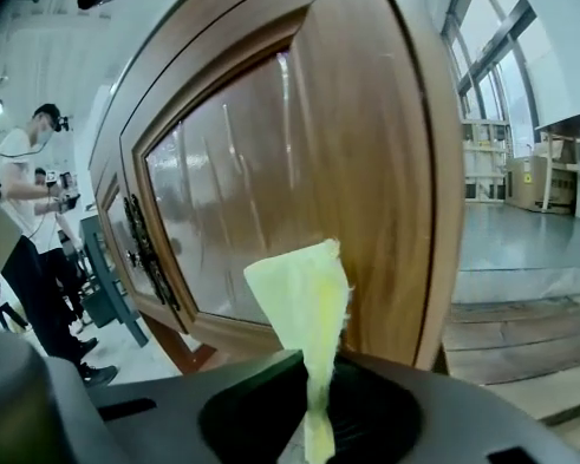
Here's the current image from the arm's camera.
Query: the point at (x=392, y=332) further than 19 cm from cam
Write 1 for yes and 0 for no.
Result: 0
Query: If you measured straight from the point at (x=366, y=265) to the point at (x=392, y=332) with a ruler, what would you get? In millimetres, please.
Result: around 45 mm
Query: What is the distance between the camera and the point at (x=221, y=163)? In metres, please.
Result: around 0.110 m
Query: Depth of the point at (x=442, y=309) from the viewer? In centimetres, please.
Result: around 6.2 cm
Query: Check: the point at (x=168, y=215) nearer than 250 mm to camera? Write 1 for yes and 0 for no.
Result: 1
